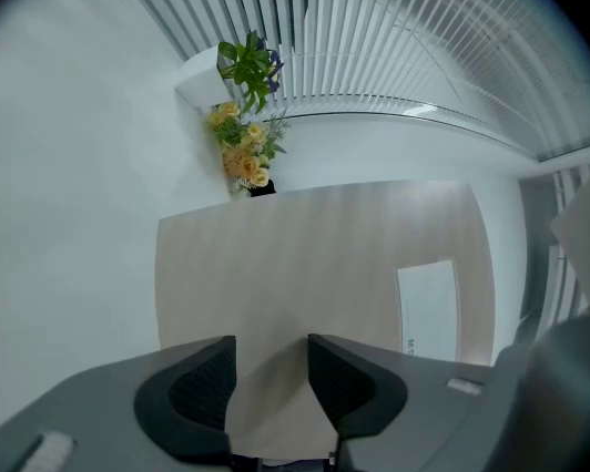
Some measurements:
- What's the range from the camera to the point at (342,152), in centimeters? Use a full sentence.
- The point at (342,152) appears at a camera distance of 54.6 cm.
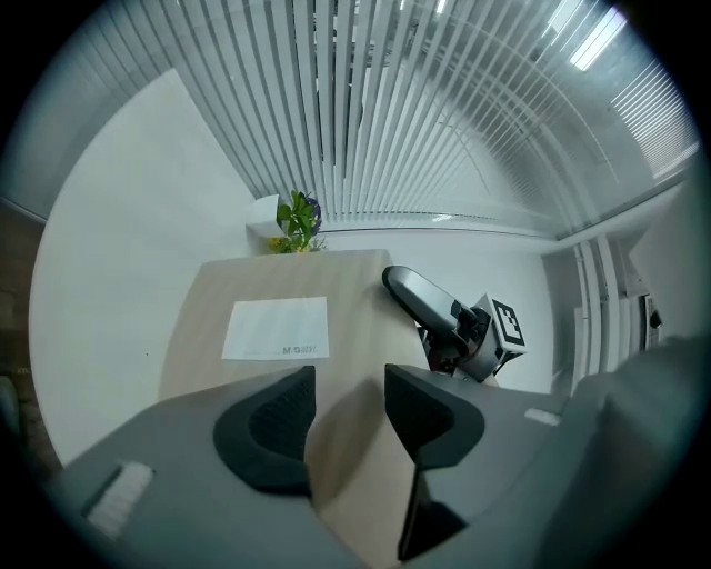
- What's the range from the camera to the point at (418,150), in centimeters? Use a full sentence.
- The point at (418,150) appears at a camera distance of 28.3 cm.
